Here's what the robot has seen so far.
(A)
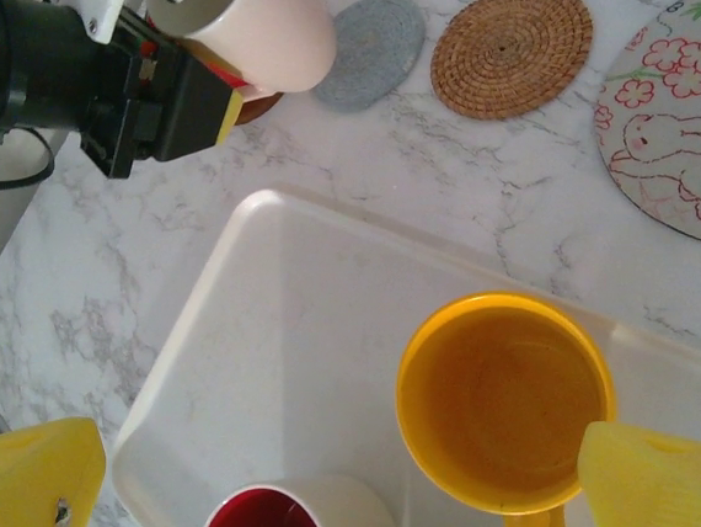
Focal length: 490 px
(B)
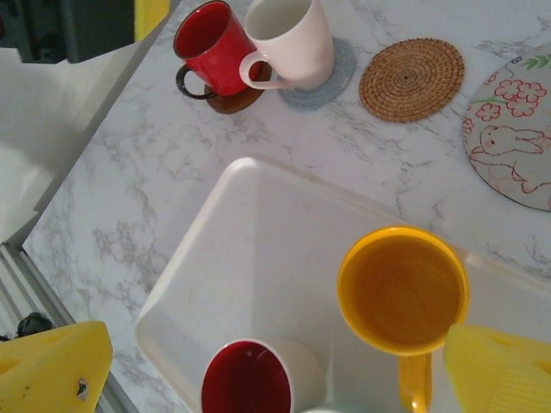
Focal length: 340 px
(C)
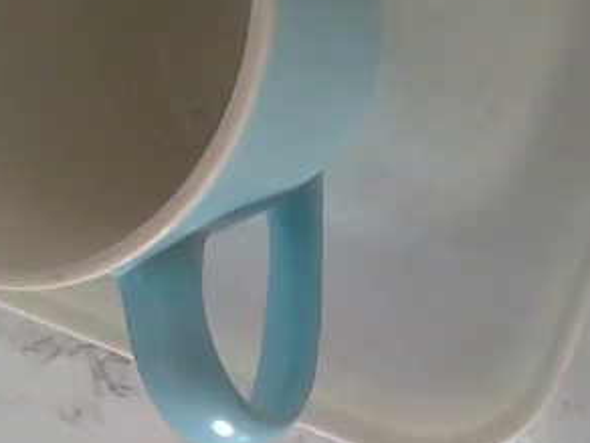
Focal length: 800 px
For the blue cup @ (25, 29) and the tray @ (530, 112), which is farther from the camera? The tray is further away.
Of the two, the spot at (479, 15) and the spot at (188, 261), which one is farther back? The farther one is the spot at (479, 15).
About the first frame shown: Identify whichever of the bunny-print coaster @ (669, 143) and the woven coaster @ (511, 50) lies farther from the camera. I think the woven coaster.
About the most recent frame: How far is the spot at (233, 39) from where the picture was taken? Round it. 0.20 m, roughly.
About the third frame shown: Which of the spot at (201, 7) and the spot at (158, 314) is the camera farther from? The spot at (201, 7) sits farther back.
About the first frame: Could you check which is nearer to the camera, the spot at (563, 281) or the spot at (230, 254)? The nearer one is the spot at (563, 281).
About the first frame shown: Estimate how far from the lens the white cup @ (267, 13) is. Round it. It's about 0.26 m away.
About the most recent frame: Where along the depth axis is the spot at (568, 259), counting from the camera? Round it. The spot at (568, 259) sits about 0.19 m away.
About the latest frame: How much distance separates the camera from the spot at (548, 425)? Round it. Maybe 0.19 m.
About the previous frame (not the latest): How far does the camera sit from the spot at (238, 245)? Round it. It's about 0.40 m away.
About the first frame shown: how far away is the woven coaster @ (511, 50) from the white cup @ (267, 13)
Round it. I get 0.17 m.
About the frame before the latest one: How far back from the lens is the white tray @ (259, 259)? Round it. About 0.38 m.
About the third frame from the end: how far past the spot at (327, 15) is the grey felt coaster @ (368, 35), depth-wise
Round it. 0.09 m behind.
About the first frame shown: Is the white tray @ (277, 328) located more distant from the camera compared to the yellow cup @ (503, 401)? Yes
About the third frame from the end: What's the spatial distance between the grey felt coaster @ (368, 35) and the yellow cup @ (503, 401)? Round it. ~0.30 m
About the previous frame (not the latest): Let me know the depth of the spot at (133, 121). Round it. 0.59 m from the camera.
